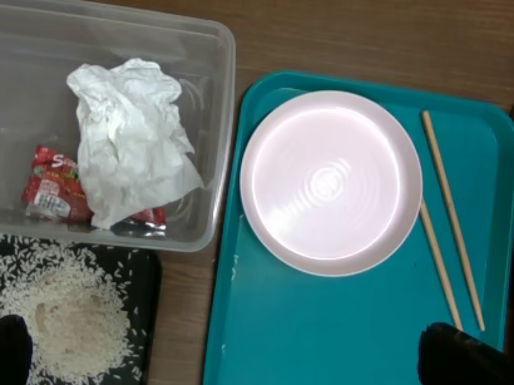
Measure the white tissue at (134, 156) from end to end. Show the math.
Physical size ≈ 13.7 cm
Edge pixels: (115, 67), (146, 208)
Size in pixels = √((146 - 115)² + (208 - 67)²) = 144 px
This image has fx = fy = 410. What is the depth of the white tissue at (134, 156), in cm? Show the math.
Distance from the camera = focal length × physical size / size in pixels = 410 × 13.7 / 144 = 39.0 cm
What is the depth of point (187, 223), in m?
0.413
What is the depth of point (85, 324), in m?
0.400
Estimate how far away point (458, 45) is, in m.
0.450
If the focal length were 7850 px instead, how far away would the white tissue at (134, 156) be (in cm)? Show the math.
Distance from the camera = focal length × physical size / size in pixels = 7850 × 13.7 / 144 = 746.8 cm
